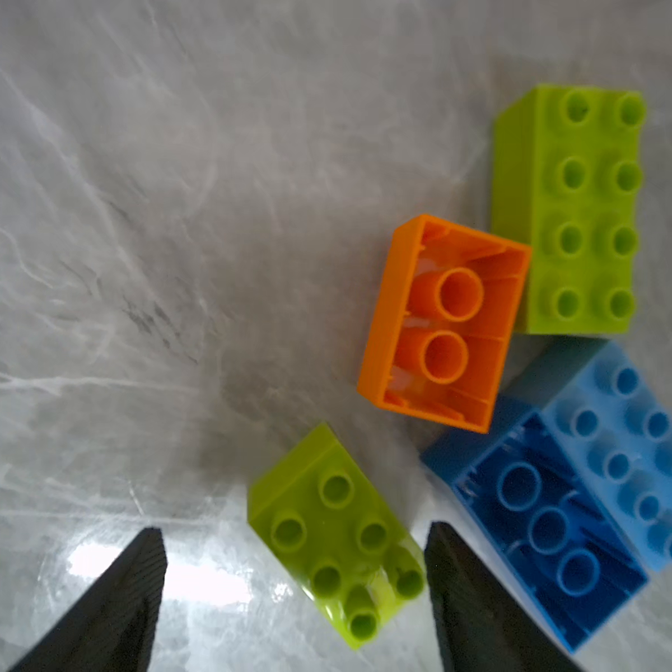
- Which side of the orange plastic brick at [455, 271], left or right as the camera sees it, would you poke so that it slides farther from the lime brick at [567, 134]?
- Right.
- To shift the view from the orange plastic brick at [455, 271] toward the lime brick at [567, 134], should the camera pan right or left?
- Right.
